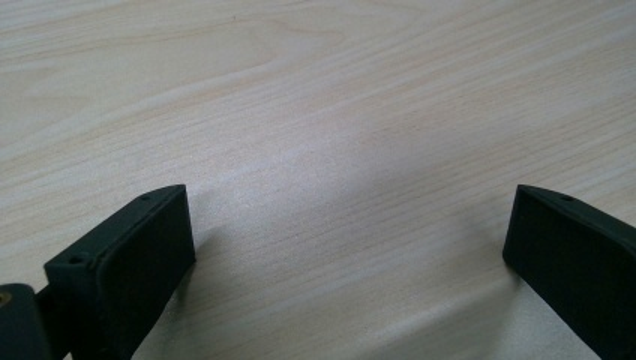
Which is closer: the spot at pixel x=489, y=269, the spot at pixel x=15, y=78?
the spot at pixel x=489, y=269
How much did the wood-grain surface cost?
The photo can't tell us its price.
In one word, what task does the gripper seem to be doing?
Nothing
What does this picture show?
Two dark gripper fingers are held apart over a bare, light wood-grain surface.
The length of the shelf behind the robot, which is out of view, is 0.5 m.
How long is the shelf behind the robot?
The shelf is 0.5 m long.
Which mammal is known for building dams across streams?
The beaver
